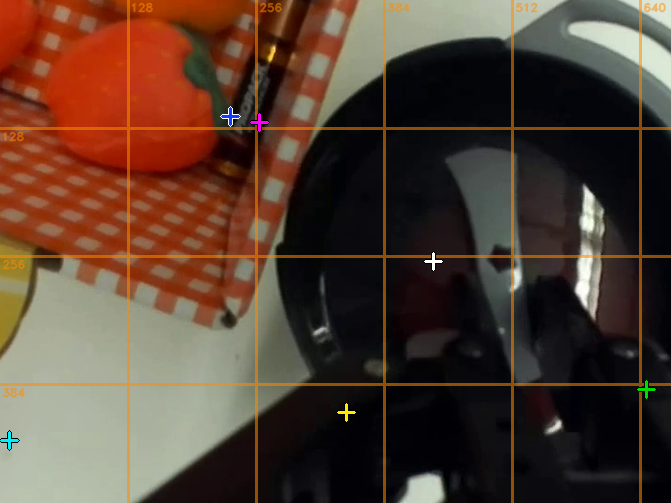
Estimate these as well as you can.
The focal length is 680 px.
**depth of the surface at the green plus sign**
roughly 10.7 cm

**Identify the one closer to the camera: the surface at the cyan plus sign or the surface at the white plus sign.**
the surface at the white plus sign

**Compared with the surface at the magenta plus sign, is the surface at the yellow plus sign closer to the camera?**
yes

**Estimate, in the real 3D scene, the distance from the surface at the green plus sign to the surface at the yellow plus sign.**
roughly 4.8 cm

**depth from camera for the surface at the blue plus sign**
roughly 23.7 cm

